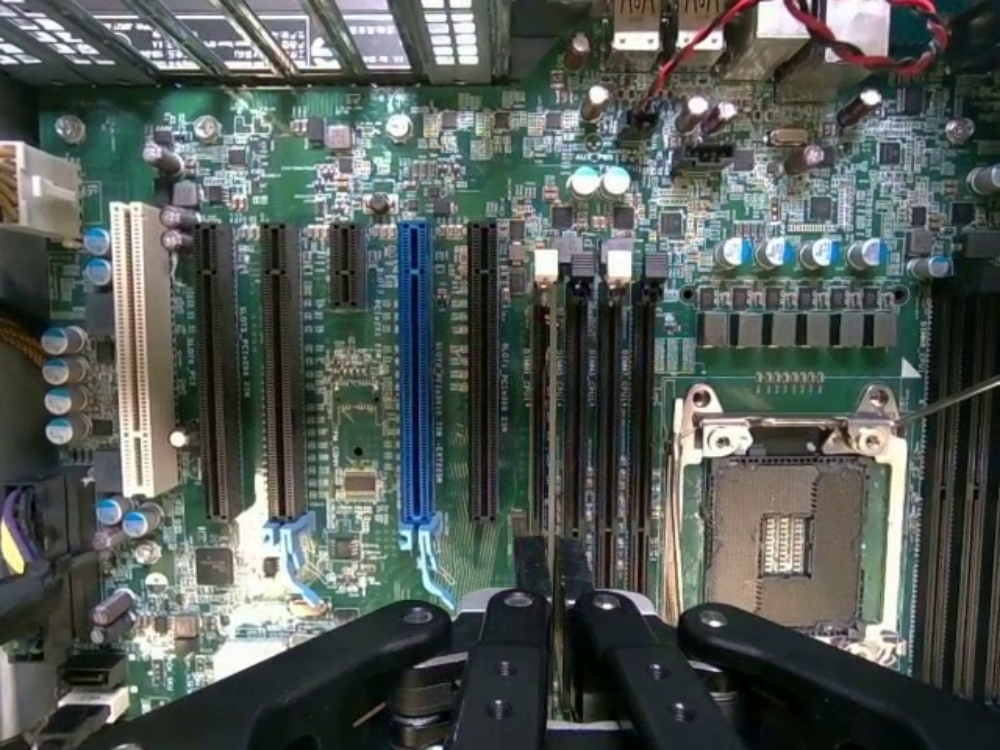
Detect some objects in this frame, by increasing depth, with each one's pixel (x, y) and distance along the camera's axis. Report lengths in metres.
1. white power connector: [39, 191]; 0.164 m
2. green computer motherboard: [464, 322]; 0.188 m

